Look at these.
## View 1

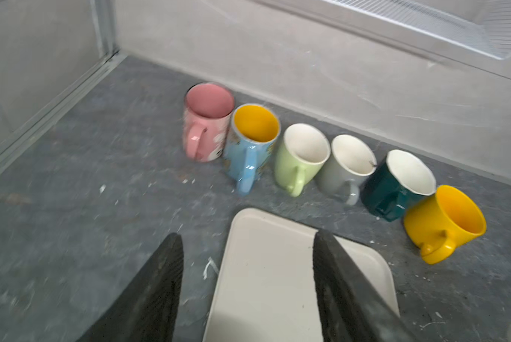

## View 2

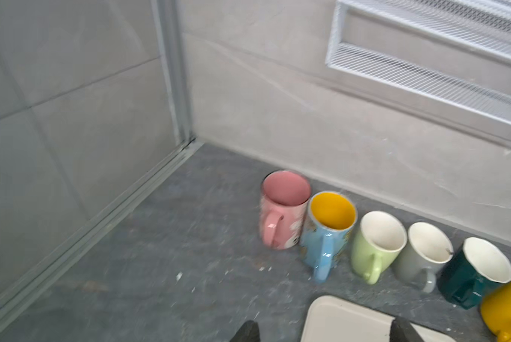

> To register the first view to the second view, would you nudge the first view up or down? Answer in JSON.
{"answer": "down"}
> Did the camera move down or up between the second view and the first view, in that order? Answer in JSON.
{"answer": "down"}
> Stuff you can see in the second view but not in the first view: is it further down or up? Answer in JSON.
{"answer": "up"}
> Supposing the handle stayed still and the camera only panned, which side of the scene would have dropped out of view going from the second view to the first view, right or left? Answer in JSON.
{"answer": "left"}
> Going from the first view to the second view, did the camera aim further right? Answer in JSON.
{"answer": "no"}
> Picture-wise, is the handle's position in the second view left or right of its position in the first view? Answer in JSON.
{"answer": "right"}
